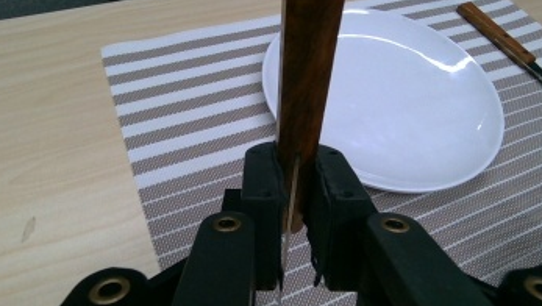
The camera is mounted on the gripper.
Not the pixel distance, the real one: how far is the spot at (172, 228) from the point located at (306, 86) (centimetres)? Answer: 17.0
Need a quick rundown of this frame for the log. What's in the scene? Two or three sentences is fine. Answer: A white plate sits on a striped placemat on a light wood table. A black gripper is in the foreground with a dark wooden-handled item at its jaws. Another wooden-handled item is partly visible at the top right.
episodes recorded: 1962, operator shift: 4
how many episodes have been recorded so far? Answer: 1962 episodes
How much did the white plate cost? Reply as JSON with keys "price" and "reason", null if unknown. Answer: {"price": null, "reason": "can't tell the price from a photo"}
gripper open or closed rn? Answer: Closed on an object
